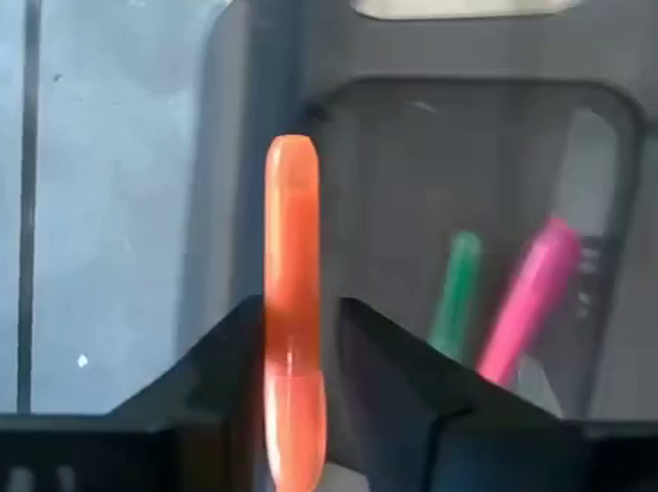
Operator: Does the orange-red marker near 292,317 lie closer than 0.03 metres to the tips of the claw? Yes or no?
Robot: Yes.
